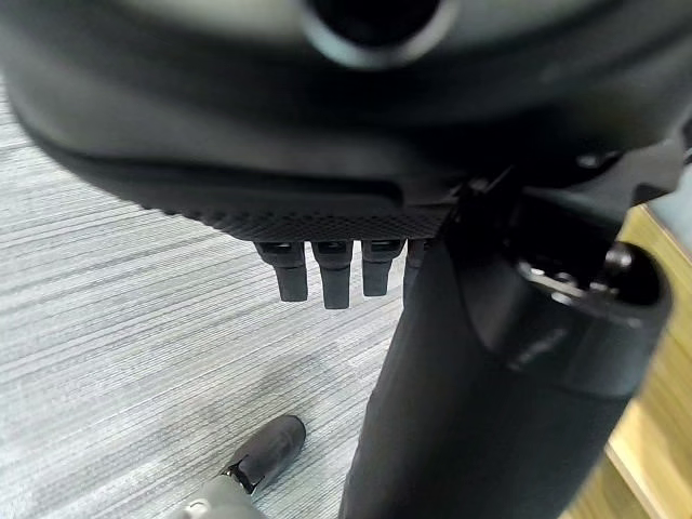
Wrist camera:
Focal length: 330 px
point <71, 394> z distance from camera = 44 cm
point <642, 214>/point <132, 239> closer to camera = point <642, 214>
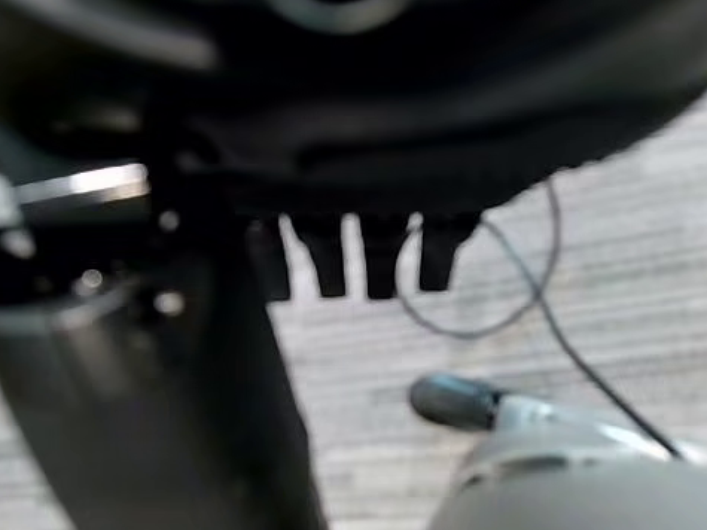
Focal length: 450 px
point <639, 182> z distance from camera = 60 cm
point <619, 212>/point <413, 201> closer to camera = point <413, 201>
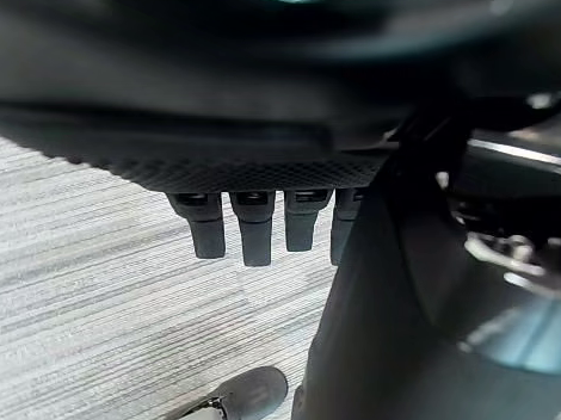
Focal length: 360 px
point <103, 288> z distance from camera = 52 cm
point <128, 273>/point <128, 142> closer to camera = point <128, 142>
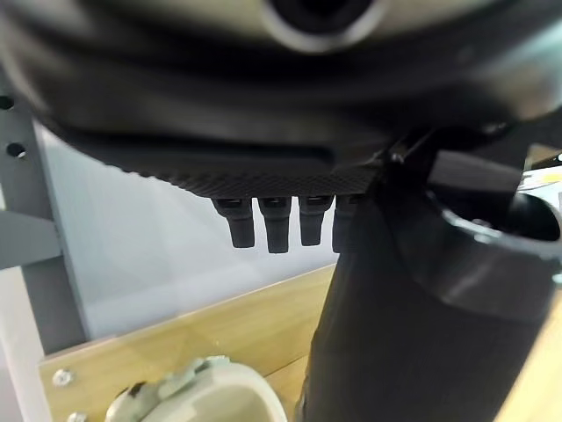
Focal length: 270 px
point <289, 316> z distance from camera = 25 cm
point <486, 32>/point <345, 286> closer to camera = point <486, 32>
